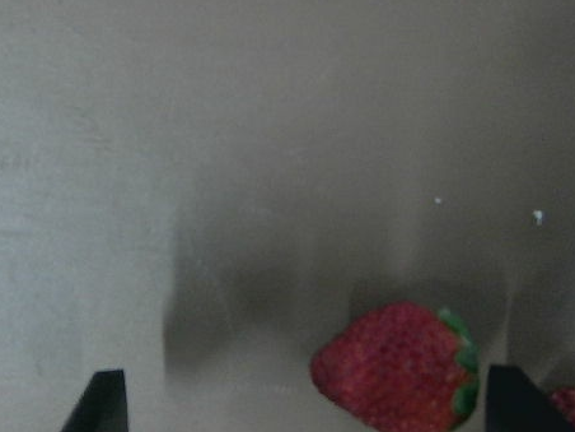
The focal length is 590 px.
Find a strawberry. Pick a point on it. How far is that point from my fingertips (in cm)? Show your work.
Where the fingertips would meet: pixel (303, 383), depth ~ 16.0 cm
Strawberry: pixel (400, 368), depth ~ 14.1 cm
Forward = object depth - fingertip depth = 14.1 - 16.0 = -1.9 cm
Right of the fingertips ~ 2.2 cm
Down from the fingertips ~ -1.0 cm
Total distance = sqrt(forward**2 + right**2 + down**2) = sqrt((-1.9)**2 + 2.2**2 + (-1.0)**2) = 3.1 cm
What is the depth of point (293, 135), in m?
0.151
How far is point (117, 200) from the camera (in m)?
0.153
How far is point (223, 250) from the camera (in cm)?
15.6
